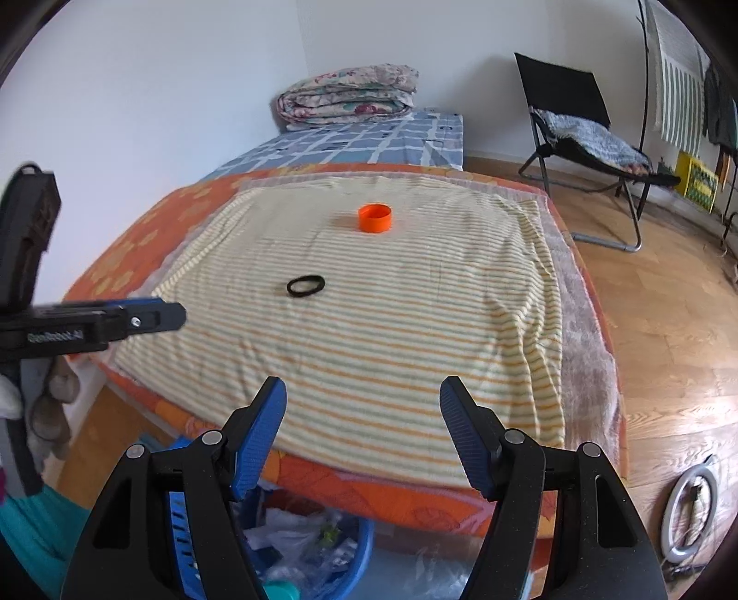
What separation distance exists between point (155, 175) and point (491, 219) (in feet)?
3.49

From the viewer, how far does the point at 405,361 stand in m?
0.24

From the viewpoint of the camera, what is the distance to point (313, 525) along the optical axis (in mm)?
316

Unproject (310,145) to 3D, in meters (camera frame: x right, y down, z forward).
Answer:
(-0.199, -0.617, 0.947)

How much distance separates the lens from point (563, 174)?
1.33 m

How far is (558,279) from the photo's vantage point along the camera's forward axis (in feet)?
0.96

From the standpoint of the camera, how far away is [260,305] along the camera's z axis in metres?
0.30

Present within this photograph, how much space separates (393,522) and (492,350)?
16.7 cm

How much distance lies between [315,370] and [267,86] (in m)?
1.60

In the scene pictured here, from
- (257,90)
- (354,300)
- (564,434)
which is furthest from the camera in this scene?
(257,90)

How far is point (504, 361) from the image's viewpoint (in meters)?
0.23

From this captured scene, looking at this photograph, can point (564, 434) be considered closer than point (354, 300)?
Yes

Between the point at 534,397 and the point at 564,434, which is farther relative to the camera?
the point at 534,397

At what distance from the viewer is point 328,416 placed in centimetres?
21.4

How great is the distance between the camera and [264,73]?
3.504 feet

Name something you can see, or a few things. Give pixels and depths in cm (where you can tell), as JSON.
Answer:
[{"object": "black folding chair", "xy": [565, 91]}, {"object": "cap", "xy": [375, 218], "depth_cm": 36.1}, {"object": "band", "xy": [306, 285]}, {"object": "ring light", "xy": [692, 508]}, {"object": "folded quilt", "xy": [348, 99], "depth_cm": 115.6}]

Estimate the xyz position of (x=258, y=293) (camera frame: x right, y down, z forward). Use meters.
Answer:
(-0.122, -0.016, 0.318)

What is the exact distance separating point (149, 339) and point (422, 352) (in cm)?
32.9
